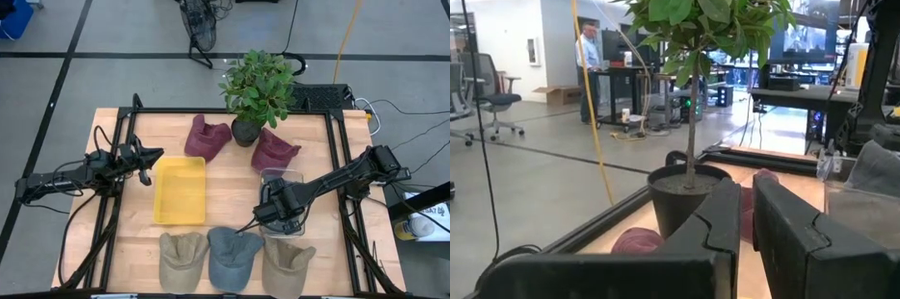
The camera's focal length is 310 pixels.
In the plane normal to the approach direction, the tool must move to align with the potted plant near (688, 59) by 0.05 meters to the left and 0.00 meters up.
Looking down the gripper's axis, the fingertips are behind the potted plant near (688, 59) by 0.32 meters.
